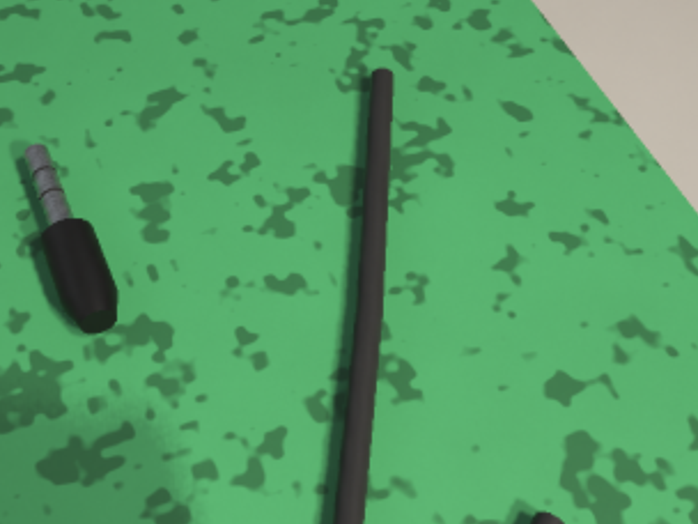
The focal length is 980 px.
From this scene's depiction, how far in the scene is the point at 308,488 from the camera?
0.659 ft

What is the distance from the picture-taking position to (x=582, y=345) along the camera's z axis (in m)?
0.224

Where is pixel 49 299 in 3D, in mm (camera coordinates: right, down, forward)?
(-71, 9, 226)

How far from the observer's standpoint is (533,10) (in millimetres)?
292

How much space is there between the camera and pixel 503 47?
0.282 m

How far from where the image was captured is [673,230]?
0.245 metres

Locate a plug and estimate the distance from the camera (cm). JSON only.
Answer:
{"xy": [72, 251], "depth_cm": 21.9}

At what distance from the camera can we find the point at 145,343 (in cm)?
22.0

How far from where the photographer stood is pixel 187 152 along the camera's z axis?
0.837 feet

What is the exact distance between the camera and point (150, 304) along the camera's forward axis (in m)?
0.227
